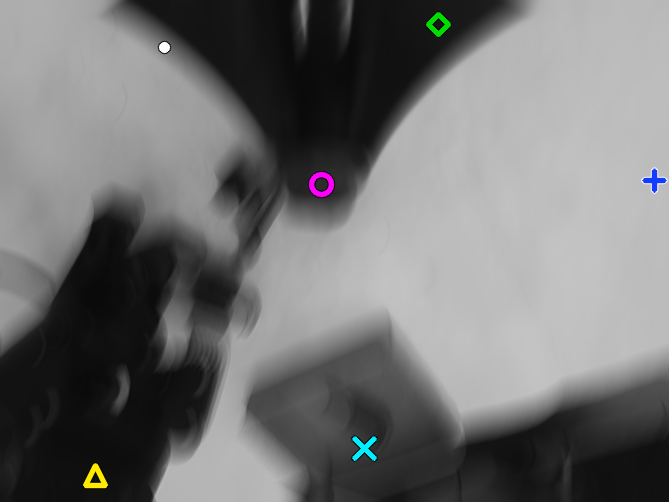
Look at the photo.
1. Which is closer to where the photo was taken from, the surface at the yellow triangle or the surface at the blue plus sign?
The surface at the yellow triangle.
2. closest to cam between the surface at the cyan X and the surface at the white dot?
The surface at the white dot.
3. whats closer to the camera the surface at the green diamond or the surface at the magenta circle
The surface at the green diamond.
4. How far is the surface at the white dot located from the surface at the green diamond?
319 mm.
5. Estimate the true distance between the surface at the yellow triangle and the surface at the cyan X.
370 mm.
